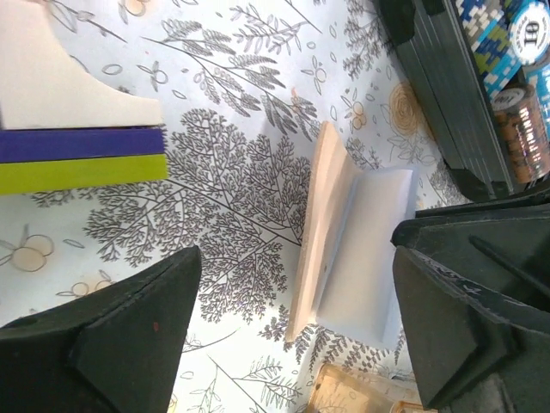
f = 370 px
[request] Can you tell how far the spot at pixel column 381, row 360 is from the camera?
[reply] approx. 27.6 centimeters
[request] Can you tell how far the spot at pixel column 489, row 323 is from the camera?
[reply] approx. 7.1 centimeters
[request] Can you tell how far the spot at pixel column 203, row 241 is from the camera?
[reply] approx. 18.9 centimeters
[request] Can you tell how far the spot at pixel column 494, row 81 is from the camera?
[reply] approx. 23.5 centimeters
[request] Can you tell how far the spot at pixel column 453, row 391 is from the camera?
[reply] approx. 8.8 centimeters
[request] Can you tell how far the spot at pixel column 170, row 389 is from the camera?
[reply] approx. 11.7 centimeters
